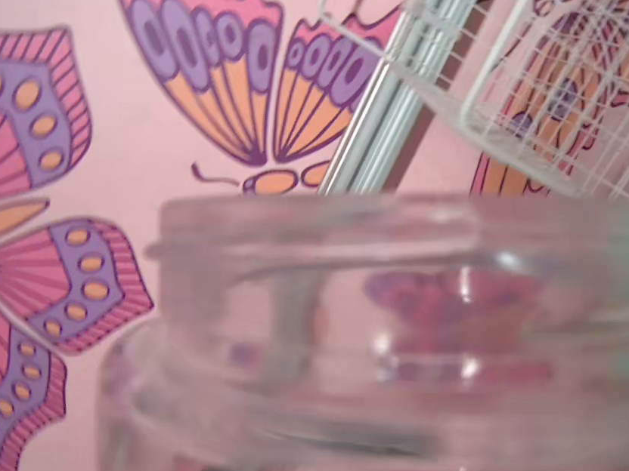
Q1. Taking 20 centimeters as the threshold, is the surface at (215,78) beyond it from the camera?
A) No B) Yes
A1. B) Yes

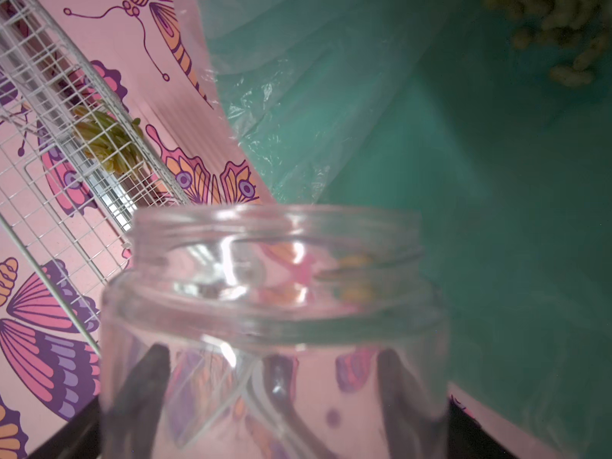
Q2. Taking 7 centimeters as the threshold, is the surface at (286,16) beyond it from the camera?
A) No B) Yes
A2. B) Yes

